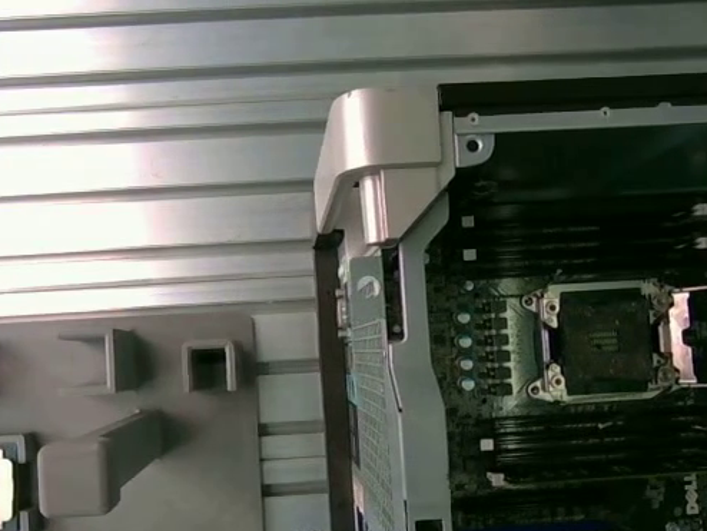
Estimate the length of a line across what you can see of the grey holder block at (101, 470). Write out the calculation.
True span ≈ 3.2 cm
Opposite edges: (88, 433), (114, 506)
Span in the image = √((114 - 88)² + (506 - 433)²) = 77 px
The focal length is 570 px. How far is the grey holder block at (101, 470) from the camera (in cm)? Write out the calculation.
Distance = focal length · true span / span in the image = 570 · 3.2 / 77 = 23.7 cm
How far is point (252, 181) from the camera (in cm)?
37.6
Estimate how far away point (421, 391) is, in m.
0.209
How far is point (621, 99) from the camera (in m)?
0.208
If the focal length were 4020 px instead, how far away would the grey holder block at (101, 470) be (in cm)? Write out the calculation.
Distance = focal length · true span / span in the image = 4020 · 3.2 / 77 = 167.1 cm
